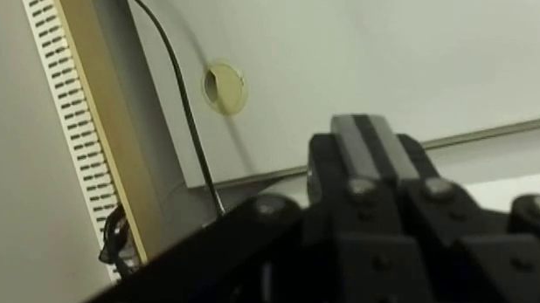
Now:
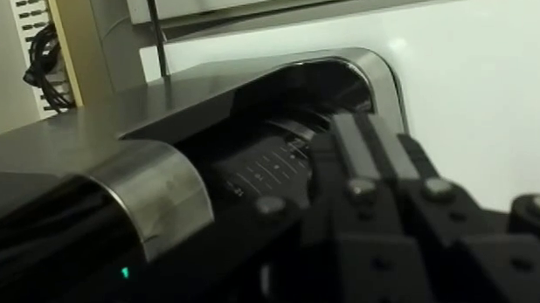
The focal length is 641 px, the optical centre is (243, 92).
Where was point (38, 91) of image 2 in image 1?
[111, 266]
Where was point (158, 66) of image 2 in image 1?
hidden
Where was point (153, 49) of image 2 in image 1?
hidden
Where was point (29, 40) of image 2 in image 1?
[101, 220]
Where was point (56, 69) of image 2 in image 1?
[126, 245]
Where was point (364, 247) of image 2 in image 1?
on the gripper
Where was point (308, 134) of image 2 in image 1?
out of view
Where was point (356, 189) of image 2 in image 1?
on the gripper
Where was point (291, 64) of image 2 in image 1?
hidden
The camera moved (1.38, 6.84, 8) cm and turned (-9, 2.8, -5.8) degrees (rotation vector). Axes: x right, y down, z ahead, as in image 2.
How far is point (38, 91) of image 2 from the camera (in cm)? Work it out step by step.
Same point in image 1: (111, 266)
Lens distortion: small
Corrected for the turn = (111, 266) rotated by (9, -2.8, 5.8) degrees = (70, 148)
Parallax in y = 148 - 91 = 57 px
Pixels from centre = 148 - 92 = 56 px
Depth = (focal length · move down - pixels from centre · move ahead) / parallax = (641 · 6.84 - 56 · 8) / 57 = (4384.44 - 448) / 57 = 3936.44 / 57 = 69.1 cm
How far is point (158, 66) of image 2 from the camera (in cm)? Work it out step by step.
Same point in image 1: hidden, so can't triangulate
Estimated depth ≈ 59.0 cm
